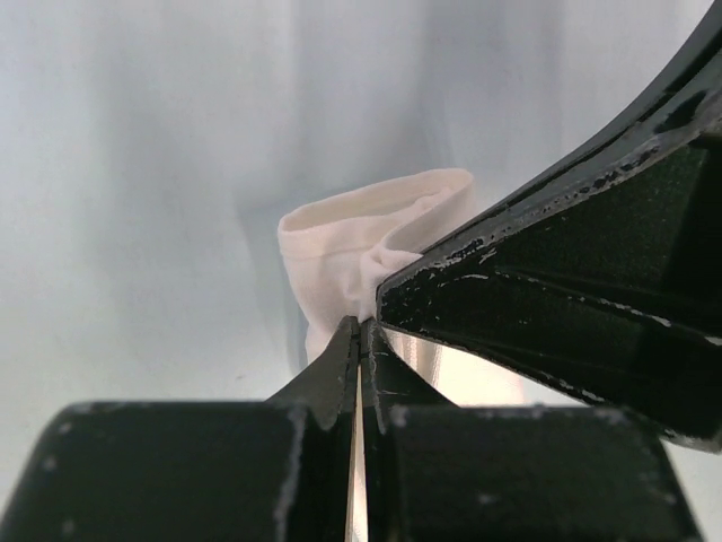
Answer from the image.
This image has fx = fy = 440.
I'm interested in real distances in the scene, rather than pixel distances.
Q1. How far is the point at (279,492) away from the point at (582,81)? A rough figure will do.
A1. around 214mm

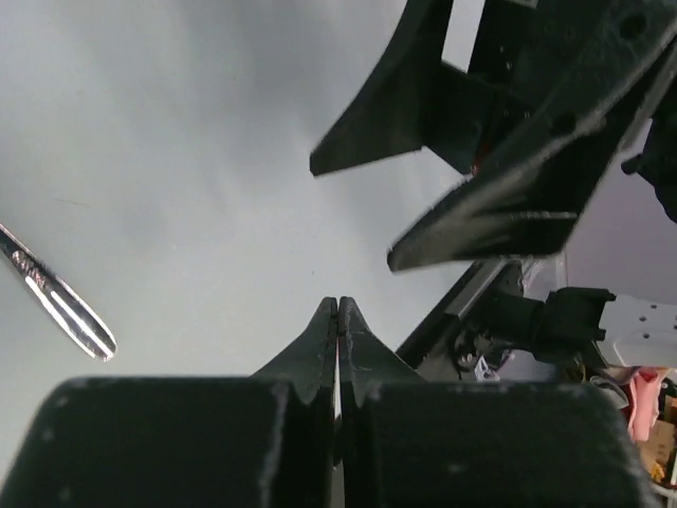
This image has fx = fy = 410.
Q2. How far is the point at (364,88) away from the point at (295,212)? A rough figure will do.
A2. around 119mm

